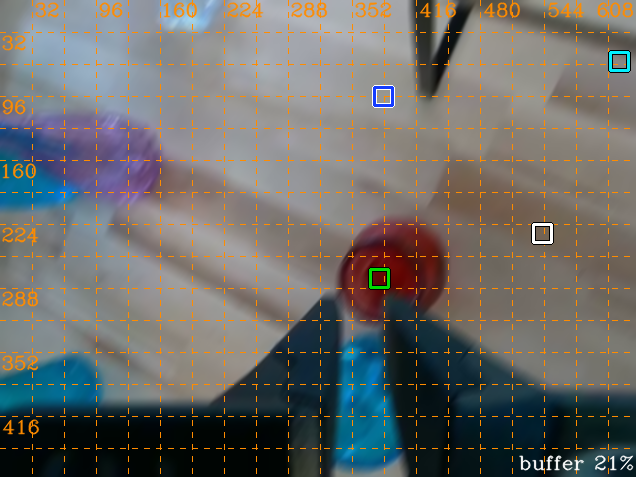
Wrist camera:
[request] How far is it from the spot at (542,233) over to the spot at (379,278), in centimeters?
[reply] 14.2 cm
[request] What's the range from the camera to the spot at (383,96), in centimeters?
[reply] 31.8 cm
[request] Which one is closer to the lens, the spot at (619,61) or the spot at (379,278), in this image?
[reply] the spot at (379,278)
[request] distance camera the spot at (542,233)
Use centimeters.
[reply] 28.8 cm
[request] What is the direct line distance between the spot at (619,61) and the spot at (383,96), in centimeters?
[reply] 15.3 cm
